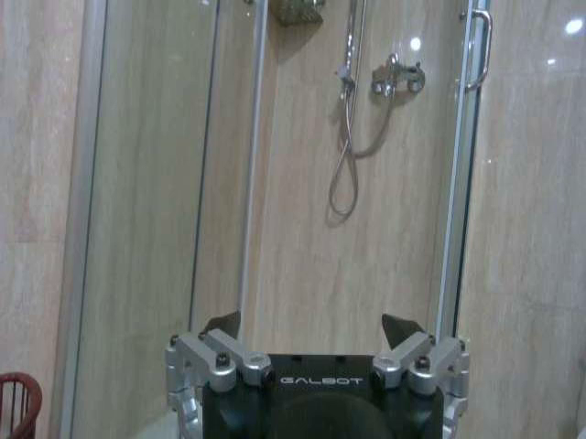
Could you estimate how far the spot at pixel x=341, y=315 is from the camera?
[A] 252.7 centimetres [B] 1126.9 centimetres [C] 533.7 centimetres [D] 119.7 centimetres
[D] 119.7 centimetres
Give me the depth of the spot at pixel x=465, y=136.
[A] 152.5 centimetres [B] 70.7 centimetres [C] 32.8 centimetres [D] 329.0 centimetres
[B] 70.7 centimetres
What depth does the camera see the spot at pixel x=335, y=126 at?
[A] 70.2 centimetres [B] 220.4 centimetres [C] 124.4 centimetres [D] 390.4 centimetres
[C] 124.4 centimetres
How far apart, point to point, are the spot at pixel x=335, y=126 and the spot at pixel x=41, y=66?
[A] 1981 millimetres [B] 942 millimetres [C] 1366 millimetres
[B] 942 millimetres
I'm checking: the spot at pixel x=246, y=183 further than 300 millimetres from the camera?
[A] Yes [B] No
[A] Yes
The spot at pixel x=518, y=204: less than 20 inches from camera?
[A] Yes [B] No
[B] No
